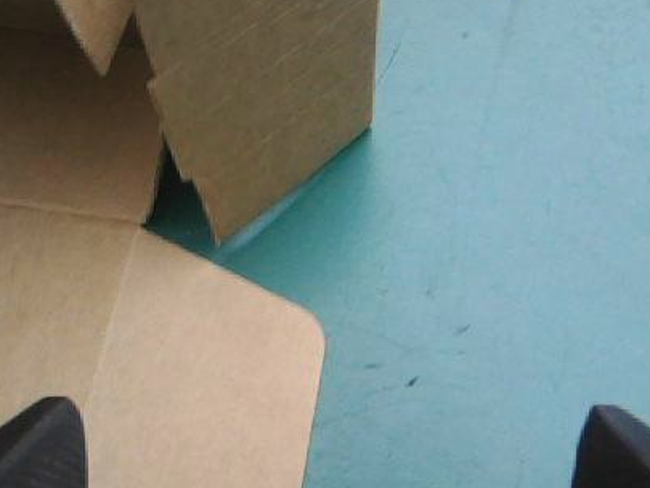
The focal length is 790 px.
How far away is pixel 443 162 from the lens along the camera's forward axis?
386 millimetres

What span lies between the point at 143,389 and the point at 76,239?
80 millimetres

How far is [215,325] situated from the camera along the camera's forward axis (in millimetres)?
359

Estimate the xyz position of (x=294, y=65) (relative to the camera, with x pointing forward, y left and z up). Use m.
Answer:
(0.304, 0.012, 0.069)

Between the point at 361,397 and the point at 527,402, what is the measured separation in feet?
0.233

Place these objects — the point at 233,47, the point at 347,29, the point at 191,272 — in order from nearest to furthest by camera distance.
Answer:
the point at 233,47
the point at 347,29
the point at 191,272

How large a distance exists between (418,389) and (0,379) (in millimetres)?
184

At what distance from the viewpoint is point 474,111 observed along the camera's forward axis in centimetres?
39.6

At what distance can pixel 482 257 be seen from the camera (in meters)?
0.368

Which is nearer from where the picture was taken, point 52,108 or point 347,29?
point 347,29

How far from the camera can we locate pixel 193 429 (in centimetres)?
34.2

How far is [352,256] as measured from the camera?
1.213 feet

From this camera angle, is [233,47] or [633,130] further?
[633,130]

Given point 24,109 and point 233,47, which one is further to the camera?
point 24,109

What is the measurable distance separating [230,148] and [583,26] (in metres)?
0.210

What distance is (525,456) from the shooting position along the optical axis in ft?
1.099

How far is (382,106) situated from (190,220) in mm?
112

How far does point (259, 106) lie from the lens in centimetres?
30.8

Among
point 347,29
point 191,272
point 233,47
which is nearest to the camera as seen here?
point 233,47

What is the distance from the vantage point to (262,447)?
13.32 inches

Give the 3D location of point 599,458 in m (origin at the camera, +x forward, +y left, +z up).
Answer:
(0.112, -0.039, -0.030)

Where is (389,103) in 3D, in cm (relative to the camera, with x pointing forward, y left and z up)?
(39.9, -3.2, 7.1)

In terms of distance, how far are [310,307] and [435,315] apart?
57 millimetres
